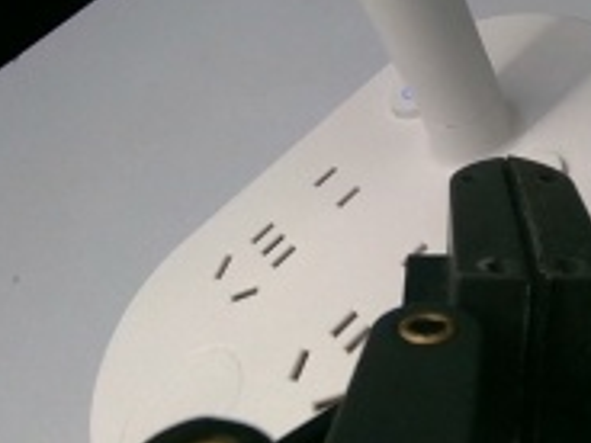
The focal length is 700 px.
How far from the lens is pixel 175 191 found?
0.287 meters

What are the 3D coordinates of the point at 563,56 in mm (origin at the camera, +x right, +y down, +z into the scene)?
(76, -47, 187)

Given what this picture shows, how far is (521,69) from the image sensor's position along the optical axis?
192 mm

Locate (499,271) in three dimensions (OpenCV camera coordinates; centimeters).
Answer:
(2.3, 0.6, 7.8)

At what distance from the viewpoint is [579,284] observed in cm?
7.4

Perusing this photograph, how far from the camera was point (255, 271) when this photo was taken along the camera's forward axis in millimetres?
199

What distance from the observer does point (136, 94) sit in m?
0.344

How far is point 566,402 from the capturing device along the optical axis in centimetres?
7.8

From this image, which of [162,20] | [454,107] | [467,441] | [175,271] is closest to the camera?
[467,441]

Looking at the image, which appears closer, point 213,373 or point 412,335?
point 412,335

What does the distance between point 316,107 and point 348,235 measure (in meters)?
0.098

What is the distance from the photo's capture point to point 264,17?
330mm

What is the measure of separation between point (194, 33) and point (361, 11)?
94 millimetres

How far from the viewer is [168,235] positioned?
0.899 ft

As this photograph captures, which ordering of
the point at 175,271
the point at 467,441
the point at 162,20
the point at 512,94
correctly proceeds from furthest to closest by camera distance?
the point at 162,20
the point at 175,271
the point at 512,94
the point at 467,441

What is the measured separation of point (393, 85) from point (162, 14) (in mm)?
203

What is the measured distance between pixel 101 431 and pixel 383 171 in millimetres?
99

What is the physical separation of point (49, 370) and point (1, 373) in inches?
0.90

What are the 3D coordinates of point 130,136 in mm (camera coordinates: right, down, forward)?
(-71, -38, 326)

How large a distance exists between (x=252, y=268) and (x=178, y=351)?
0.094ft

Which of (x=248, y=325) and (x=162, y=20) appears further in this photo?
(x=162, y=20)

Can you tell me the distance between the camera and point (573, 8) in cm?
23.6
